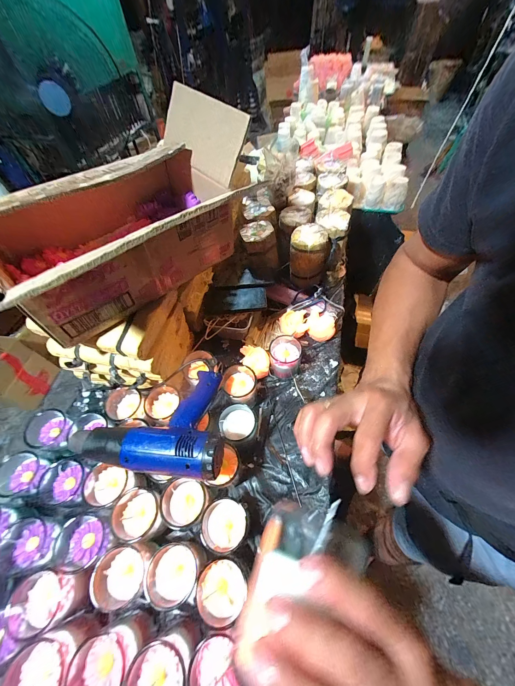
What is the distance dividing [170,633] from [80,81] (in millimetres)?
2096

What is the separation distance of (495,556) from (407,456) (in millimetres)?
325

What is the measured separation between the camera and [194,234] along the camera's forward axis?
431 mm

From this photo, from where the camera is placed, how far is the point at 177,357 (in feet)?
1.860

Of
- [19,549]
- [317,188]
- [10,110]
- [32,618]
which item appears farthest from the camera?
[10,110]

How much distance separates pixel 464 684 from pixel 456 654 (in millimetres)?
1110

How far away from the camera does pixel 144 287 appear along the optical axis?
0.429 meters

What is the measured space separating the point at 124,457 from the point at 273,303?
48.7 centimetres

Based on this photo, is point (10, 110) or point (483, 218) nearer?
point (483, 218)

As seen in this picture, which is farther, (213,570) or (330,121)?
(330,121)

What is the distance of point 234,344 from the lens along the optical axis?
67.4 cm

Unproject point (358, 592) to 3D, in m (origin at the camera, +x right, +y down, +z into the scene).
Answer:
(0.059, 0.147, 0.152)

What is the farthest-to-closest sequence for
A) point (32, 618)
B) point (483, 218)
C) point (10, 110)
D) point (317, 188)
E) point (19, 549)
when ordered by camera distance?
point (10, 110) → point (317, 188) → point (19, 549) → point (32, 618) → point (483, 218)

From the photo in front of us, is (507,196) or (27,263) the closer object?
(507,196)

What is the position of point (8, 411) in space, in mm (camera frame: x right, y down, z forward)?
(-1289, 357, 1341)

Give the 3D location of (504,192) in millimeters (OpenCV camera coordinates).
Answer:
(192, -117, 201)

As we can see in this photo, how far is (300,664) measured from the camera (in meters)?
0.135

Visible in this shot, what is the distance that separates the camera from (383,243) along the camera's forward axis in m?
1.080

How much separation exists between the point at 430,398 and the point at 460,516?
247mm

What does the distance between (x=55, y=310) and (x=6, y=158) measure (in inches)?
71.51

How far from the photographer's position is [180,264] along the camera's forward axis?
458mm

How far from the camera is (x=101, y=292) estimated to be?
378 millimetres

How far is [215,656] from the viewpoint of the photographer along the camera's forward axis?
1.070 ft
